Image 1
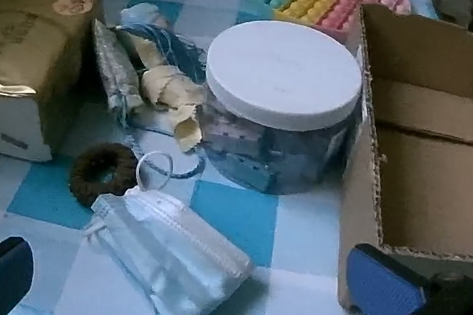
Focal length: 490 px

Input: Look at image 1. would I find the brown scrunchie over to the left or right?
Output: left
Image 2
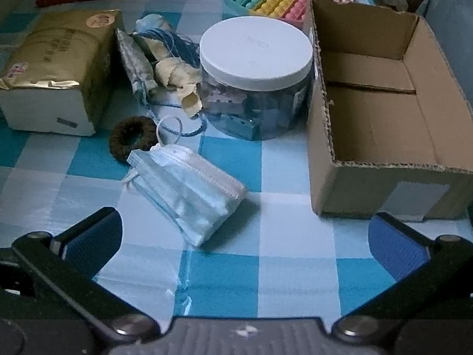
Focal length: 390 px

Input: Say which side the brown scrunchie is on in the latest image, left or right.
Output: left
